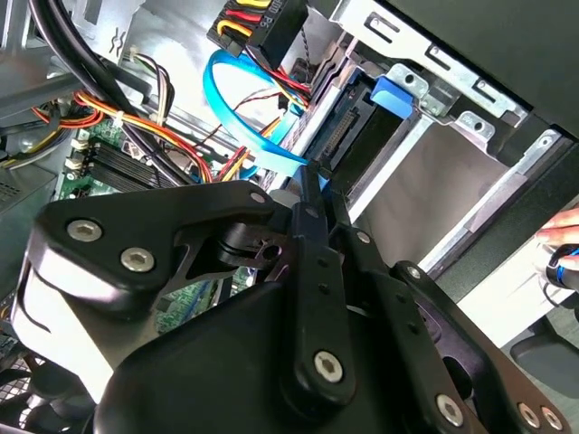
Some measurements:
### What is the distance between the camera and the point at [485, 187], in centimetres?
It's roughly 18.1 centimetres from the lens.

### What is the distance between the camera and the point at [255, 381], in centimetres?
It's roughly 6.3 centimetres from the lens.

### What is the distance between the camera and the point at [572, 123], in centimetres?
It's roughly 13.0 centimetres from the lens.

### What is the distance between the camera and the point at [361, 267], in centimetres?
It's roughly 11.1 centimetres from the lens.

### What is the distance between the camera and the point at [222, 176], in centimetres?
It's roughly 25.8 centimetres from the lens.

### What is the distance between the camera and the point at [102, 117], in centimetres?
It's roughly 26.5 centimetres from the lens.

